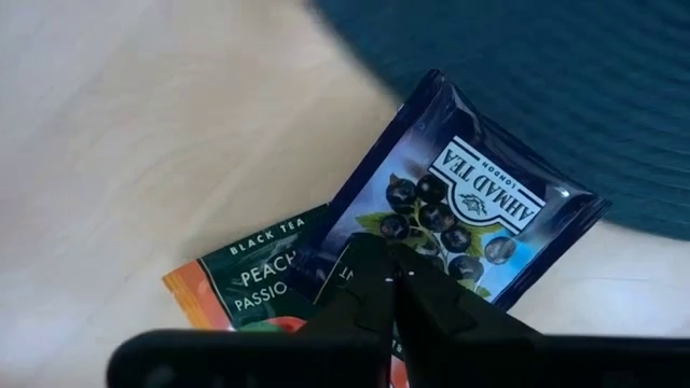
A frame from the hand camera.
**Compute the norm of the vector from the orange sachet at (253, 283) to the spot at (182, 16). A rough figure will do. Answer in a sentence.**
The segment joining the orange sachet at (253, 283) and the spot at (182, 16) has a length of 3 in.

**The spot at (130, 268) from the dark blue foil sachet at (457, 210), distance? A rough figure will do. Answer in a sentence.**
The distance separating the spot at (130, 268) and the dark blue foil sachet at (457, 210) is roughly 4 in.

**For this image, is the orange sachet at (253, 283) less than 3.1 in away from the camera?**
Nope.

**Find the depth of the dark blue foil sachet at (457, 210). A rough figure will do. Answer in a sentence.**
The range from the camera to the dark blue foil sachet at (457, 210) is 4 in.

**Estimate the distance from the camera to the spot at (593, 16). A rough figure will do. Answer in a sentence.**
Measured from the camera, the spot at (593, 16) is 4 in away.

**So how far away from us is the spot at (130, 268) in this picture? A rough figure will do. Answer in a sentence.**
The distance between the camera and the spot at (130, 268) comes out to 4 in.

